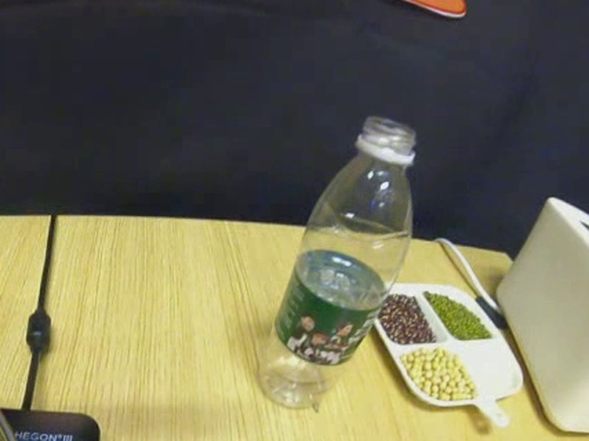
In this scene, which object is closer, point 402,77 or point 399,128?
point 399,128

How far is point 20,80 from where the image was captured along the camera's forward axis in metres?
0.396

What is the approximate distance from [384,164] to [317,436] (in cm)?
19.2

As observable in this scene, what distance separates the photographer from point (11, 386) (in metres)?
0.223

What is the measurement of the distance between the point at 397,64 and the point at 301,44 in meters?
0.128

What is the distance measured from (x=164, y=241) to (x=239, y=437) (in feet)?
0.850

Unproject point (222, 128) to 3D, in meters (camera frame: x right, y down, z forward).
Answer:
(-0.074, -0.119, 0.502)

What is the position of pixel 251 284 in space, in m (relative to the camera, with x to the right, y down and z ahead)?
(-0.040, 0.068, 0.412)

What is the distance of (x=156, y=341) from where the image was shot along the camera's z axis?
0.305m

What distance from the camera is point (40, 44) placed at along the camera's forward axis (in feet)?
1.265

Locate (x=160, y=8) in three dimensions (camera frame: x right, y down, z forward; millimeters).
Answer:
(-103, -258, 410)

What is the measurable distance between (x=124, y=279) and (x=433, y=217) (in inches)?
18.60

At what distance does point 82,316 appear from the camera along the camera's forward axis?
30.7cm

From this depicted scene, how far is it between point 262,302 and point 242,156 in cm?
21.8

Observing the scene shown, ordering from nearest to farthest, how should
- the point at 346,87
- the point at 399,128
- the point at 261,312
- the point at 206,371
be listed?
the point at 399,128 < the point at 206,371 < the point at 261,312 < the point at 346,87

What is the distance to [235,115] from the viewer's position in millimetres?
498

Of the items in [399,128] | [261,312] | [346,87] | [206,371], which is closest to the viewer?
[399,128]

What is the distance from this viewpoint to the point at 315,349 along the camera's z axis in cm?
25.4

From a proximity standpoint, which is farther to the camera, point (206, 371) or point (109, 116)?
point (109, 116)

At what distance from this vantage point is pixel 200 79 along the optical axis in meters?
0.465

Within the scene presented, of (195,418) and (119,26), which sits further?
(119,26)

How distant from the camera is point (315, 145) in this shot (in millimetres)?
547

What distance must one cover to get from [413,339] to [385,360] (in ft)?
0.148
